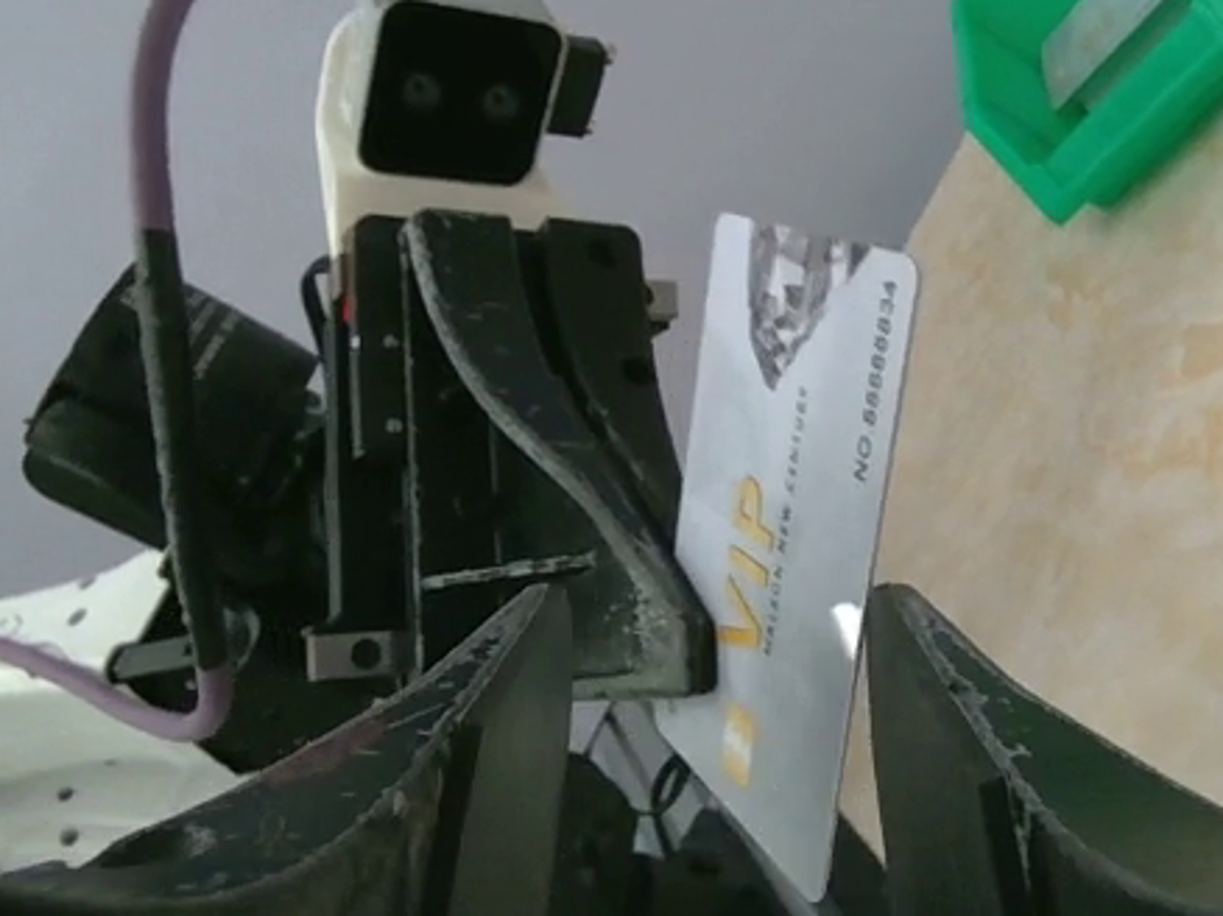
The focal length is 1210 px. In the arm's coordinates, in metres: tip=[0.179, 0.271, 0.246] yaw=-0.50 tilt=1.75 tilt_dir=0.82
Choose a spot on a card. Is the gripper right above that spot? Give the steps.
Card: at (799, 520)
Spot straight below the gripper: (821, 663)
Offset right in the picture ≈ 0.009 m
Offset up in the picture ≈ 0.015 m
Picture right, in the arm's axes = (cos(yaw), sin(yaw)) = (cos(-0.50), sin(-0.50)) = (0.878, -0.479)
Picture up, in the arm's axes = (-sin(yaw), cos(yaw)) = (0.479, 0.878)
Move = offset right × picture right + offset up × picture up = 0.009 × (0.878, -0.479) + 0.015 × (0.479, 0.878) = (0.015, 0.009) m
Goal = tip + move = (0.179, 0.271) + (0.015, 0.009) = (0.194, 0.280) m
Length of the move = √(0.015² + 0.009²) = 0.017 m
Lined up (within 0.02 m)? 0.017 < 0.02, so yes
